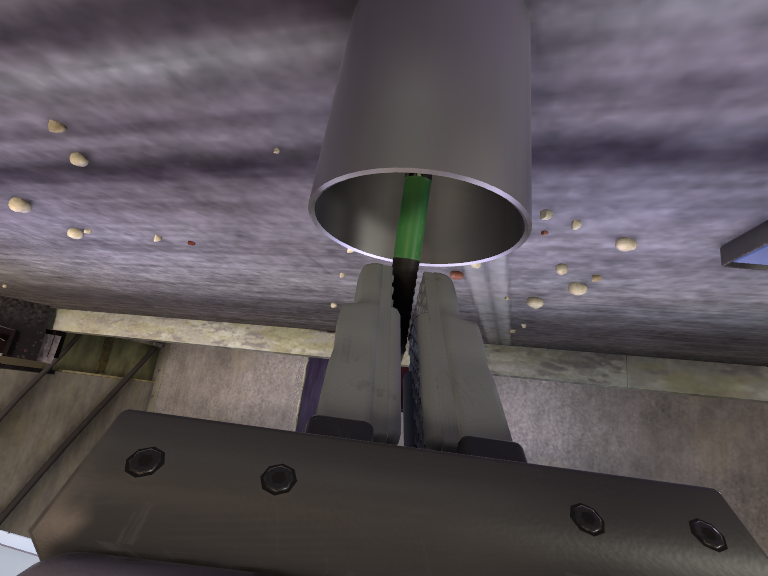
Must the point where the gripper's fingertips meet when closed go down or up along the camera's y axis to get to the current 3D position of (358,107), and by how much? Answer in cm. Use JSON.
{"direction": "up", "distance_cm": 6.0}

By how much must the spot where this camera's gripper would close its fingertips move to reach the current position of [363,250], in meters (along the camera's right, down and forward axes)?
(-0.015, -0.021, 0.030)

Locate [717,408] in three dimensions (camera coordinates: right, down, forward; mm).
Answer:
(921, 333, 1180)

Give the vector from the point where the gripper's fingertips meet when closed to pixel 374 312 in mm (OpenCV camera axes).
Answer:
(-9, 2, -37)

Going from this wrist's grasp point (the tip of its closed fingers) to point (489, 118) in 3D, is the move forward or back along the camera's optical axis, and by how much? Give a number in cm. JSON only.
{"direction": "back", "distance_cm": 2.8}

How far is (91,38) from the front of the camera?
7.71 inches

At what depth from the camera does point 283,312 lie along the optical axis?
774 mm

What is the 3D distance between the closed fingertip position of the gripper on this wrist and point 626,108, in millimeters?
143

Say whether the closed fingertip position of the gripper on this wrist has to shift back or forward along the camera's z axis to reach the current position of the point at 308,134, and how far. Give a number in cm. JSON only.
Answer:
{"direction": "forward", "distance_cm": 9.2}

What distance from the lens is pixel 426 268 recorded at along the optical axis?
0.44 m

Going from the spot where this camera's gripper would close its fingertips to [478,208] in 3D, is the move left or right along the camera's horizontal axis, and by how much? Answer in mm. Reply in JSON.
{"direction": "right", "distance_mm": 34}

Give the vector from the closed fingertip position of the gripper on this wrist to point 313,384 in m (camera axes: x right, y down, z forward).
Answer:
(-0.254, 0.334, 1.346)

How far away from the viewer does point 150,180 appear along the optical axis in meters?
0.33

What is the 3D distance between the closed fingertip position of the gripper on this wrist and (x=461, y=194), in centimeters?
6.6

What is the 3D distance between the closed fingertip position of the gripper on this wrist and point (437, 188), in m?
0.07

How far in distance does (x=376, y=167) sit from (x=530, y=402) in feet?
4.34

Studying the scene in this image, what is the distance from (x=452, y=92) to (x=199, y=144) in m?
0.20

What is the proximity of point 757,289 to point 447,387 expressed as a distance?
1.420 ft

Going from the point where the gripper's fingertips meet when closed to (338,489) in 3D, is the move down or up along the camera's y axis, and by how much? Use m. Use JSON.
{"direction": "down", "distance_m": 0.022}

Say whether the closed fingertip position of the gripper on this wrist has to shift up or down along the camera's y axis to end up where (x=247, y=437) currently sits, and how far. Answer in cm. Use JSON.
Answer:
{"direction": "down", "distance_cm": 1.7}
